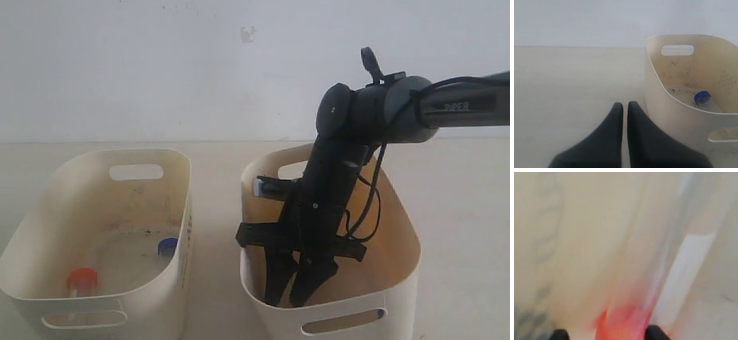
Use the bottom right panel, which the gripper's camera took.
Operator: Is point (713,335) more in the foreground than point (685,206)?
Robot: no
Operator: Tell me the distance between point (637,319) and point (721,322). Reply in plain English.
Robot: The segment joining point (637,319) and point (721,322) has a length of 4 centimeters.
Operator: Checking: how far is point (713,268) from my camera right now? Reply in plain English.
Robot: The camera depth at point (713,268) is 12 centimeters.
Operator: Give me the depth of point (658,299). Reply in plain English.
Robot: The camera depth at point (658,299) is 14 centimeters.
Operator: Checking: how far is point (721,322) from my camera right now? Reply in plain English.
Robot: The picture puts point (721,322) at a depth of 13 centimeters.
Operator: Now find how far point (656,259) is from point (713,335). Reply in plain English.
Robot: A string stretched from point (713,335) to point (656,259) would measure 4 centimeters.
Operator: From the camera, how far is point (637,319)? Reply in plain English.
Robot: The camera's distance to point (637,319) comes out to 15 centimeters.
Operator: Point (713,268) to point (658,299), how far? Reply in plain English.
Robot: The direct distance between point (713,268) and point (658,299) works out to 3 centimeters.
